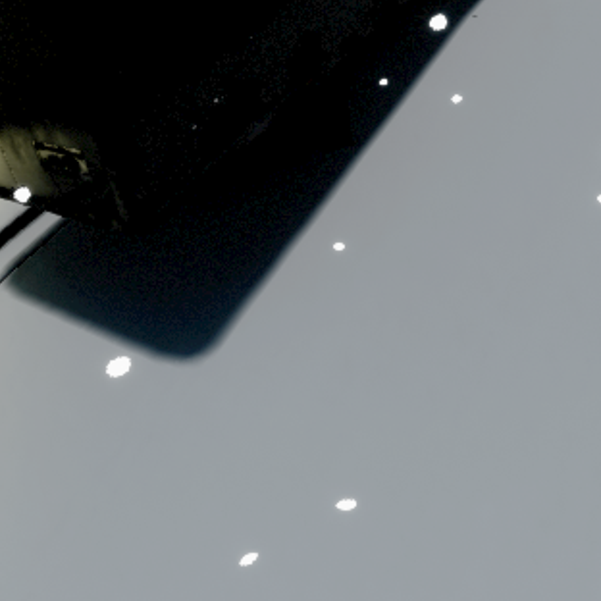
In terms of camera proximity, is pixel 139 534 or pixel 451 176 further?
pixel 451 176

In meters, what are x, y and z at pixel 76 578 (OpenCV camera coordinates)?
(-1.49, 1.78, 4.13)

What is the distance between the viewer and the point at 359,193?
256 inches

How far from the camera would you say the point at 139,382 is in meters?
5.16

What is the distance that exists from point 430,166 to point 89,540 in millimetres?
4747

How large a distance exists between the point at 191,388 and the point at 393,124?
4116mm

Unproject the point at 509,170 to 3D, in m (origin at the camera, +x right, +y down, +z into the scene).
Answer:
(2.03, -1.34, 6.41)

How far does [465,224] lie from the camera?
5.96 meters

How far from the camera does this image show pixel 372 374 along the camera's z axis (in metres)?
4.95

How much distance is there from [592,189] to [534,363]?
7.02 ft

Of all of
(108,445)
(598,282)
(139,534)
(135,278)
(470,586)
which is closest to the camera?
(470,586)

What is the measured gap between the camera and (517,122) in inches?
275

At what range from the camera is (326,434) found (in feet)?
15.2

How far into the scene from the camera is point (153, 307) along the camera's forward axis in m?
5.75

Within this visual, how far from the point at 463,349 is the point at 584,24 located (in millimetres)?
5764

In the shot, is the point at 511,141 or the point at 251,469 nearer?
the point at 251,469

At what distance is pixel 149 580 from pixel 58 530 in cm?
79

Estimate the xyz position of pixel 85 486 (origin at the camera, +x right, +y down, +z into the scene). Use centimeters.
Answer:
(-160, 134, 457)

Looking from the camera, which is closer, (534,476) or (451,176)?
(534,476)

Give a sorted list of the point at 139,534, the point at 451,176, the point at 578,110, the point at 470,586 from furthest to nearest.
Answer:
1. the point at 578,110
2. the point at 451,176
3. the point at 139,534
4. the point at 470,586

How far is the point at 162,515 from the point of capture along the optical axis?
4358 millimetres

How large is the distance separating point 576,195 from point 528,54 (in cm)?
293

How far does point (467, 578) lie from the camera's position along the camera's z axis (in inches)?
155
